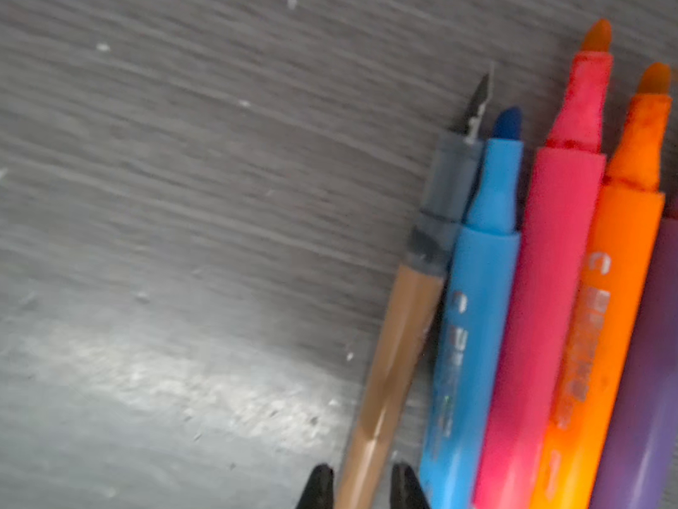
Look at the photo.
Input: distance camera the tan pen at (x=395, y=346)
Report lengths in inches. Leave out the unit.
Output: 4.2
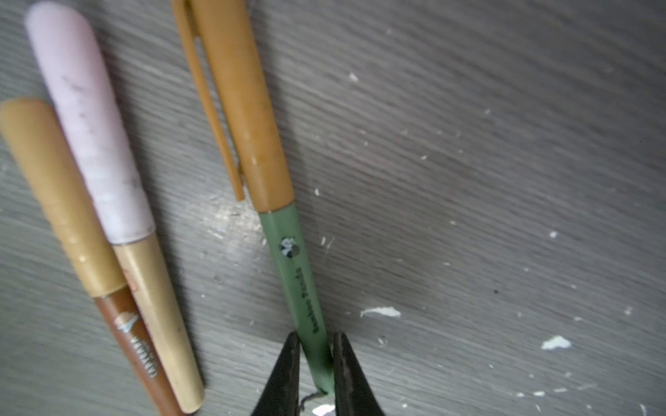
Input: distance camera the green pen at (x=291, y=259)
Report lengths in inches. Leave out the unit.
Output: 2.9
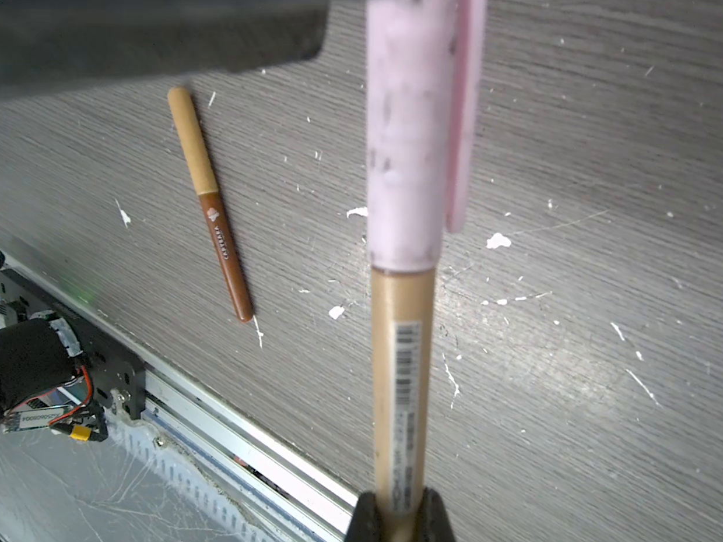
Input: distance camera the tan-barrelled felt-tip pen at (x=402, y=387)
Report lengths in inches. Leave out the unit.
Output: 2.8
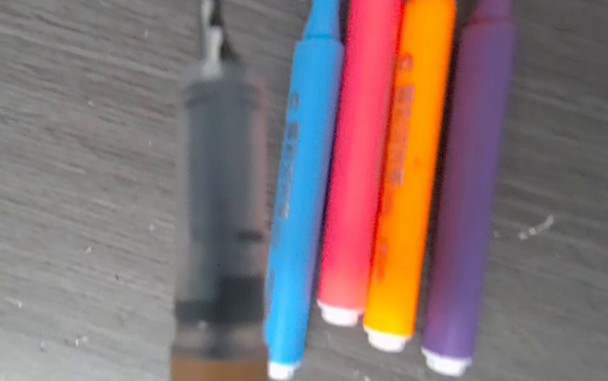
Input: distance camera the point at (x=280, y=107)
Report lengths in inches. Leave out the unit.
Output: 6.6
